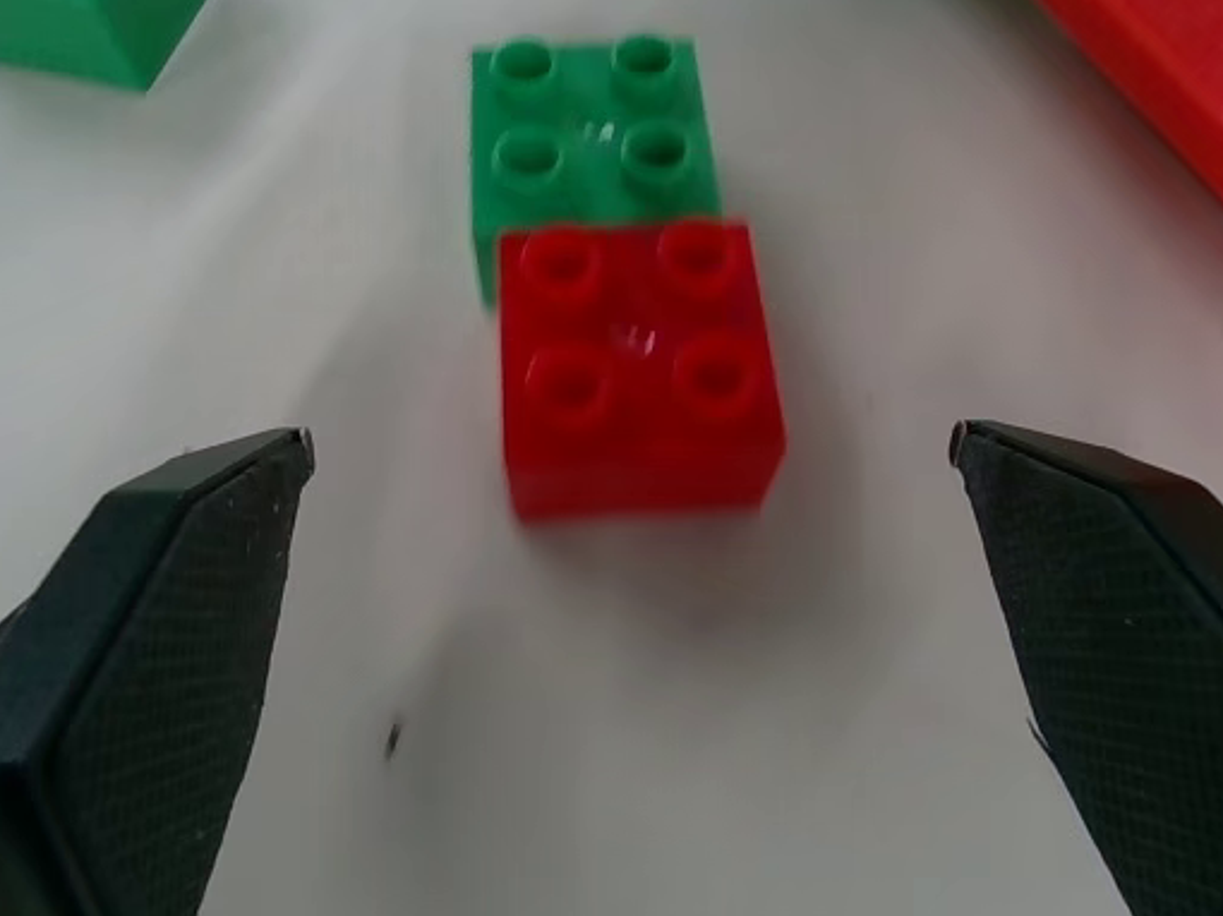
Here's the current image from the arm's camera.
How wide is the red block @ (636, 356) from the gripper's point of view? about 3.0 cm
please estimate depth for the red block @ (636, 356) about 10.9 cm
